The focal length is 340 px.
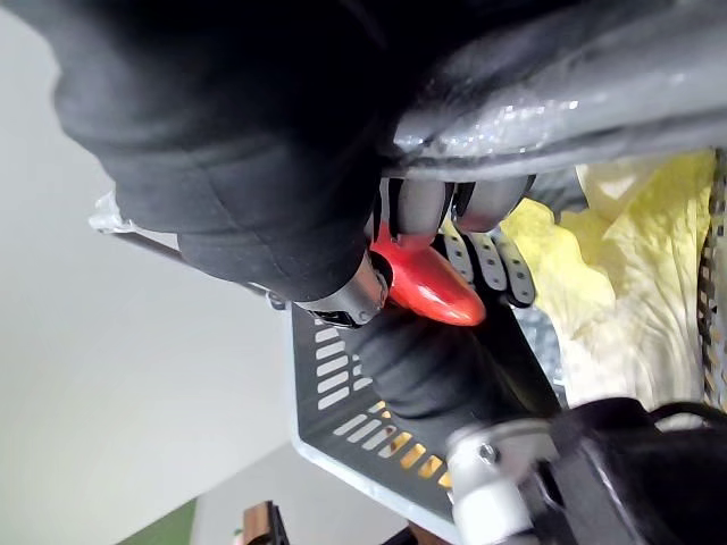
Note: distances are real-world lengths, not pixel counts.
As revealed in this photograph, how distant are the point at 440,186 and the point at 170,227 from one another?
0.224 feet

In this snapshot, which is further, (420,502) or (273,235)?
(420,502)

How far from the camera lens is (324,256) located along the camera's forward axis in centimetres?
7.5

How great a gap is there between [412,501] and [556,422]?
191mm

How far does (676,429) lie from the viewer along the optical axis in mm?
106

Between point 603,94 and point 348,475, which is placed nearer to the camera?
point 603,94

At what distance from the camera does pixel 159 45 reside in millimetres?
40

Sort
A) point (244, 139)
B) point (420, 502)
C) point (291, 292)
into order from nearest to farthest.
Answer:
1. point (244, 139)
2. point (291, 292)
3. point (420, 502)

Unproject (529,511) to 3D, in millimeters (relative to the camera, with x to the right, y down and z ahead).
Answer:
(67, 85, 129)

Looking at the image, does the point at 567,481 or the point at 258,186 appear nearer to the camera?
the point at 258,186

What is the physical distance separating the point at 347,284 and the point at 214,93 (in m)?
0.057

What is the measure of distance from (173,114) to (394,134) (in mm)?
39

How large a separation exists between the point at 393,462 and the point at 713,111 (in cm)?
33.7

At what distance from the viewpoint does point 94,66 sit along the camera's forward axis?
0.141 ft

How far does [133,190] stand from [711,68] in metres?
0.086

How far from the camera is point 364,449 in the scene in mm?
335

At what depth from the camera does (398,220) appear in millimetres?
108

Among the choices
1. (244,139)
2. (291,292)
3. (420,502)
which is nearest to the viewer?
(244,139)

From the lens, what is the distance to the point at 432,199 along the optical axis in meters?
0.099

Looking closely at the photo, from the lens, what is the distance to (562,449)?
0.115 metres

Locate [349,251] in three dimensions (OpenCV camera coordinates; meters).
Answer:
(-0.001, -0.008, 0.079)

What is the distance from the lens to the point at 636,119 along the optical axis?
5.1 centimetres

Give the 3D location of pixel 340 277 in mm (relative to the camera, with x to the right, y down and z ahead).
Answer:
(-3, -2, 86)
